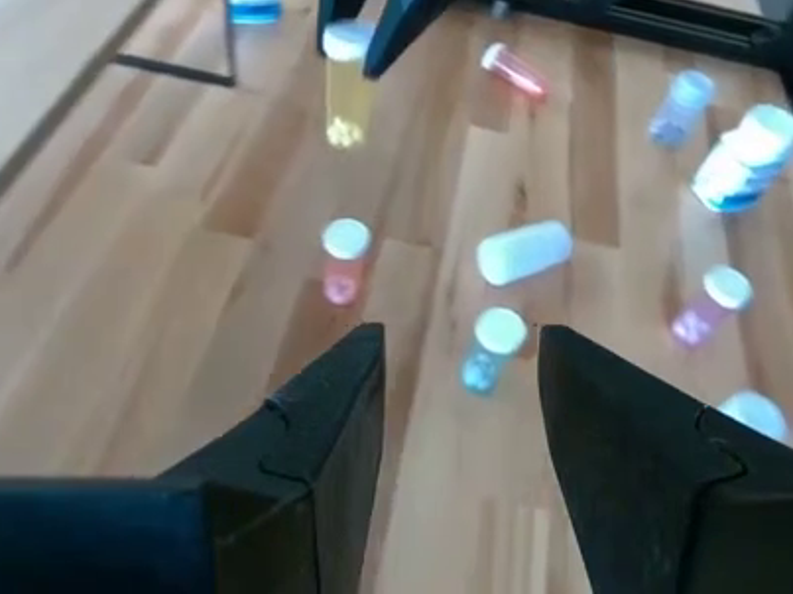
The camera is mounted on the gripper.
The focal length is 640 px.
Question: The small bottle seen at (500, 331) - right of the hand or not? (yes/no)
Answer: Yes

Question: Determine the axial distance between the fingertips and the small bottle seen at (500, 331). Round it.
Answer: 9 inches

